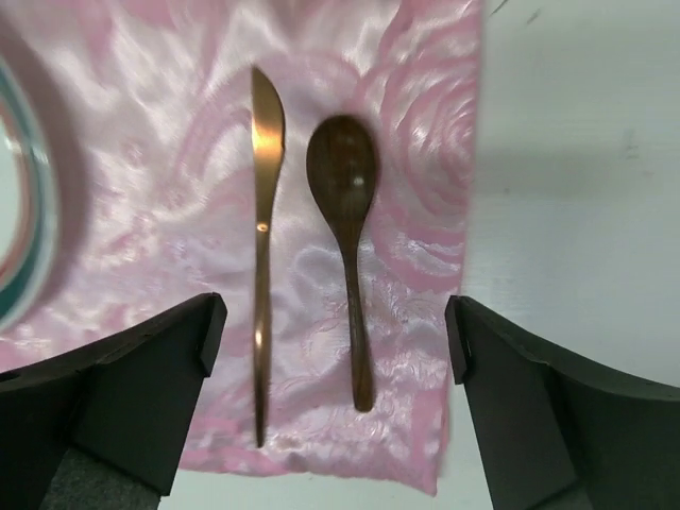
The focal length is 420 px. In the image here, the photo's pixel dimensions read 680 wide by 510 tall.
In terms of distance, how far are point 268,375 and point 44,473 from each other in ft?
0.548

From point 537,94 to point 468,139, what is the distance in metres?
0.036

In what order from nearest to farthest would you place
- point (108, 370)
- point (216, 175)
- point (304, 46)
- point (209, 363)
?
point (108, 370)
point (209, 363)
point (304, 46)
point (216, 175)

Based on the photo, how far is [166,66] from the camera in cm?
18.9

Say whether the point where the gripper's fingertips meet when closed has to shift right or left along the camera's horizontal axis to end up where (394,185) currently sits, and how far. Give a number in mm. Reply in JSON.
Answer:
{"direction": "right", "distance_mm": 27}

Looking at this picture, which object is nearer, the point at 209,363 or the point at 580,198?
the point at 209,363

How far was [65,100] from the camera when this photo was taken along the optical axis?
0.649 ft

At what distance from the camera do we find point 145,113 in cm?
19.7

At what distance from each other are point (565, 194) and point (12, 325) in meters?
0.303

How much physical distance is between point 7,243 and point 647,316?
0.341 meters

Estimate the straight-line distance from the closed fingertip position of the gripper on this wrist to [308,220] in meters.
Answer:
0.067

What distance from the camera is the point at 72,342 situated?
0.231 m

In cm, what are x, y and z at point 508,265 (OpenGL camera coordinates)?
(8.1, -0.7, -21.1)

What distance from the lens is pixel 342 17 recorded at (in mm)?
177

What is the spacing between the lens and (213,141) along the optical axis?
0.197 meters

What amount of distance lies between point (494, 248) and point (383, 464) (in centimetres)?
14.4

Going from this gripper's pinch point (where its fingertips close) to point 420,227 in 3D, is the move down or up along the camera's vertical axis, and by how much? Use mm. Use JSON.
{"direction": "up", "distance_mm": 31}

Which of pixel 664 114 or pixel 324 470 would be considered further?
pixel 324 470

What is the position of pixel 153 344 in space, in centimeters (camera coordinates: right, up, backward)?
(-4.9, -2.3, -10.4)

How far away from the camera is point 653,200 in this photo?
0.644 ft

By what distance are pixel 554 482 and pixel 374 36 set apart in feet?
0.563

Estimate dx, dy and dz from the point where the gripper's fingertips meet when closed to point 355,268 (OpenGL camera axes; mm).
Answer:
(9, 11, -62)

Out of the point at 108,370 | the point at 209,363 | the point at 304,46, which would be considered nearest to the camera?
the point at 108,370

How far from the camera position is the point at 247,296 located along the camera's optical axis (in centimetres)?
22.0

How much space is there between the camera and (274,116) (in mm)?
192

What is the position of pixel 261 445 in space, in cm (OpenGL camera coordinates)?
(-5.2, -11.5, -24.5)

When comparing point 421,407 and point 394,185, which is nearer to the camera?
point 394,185
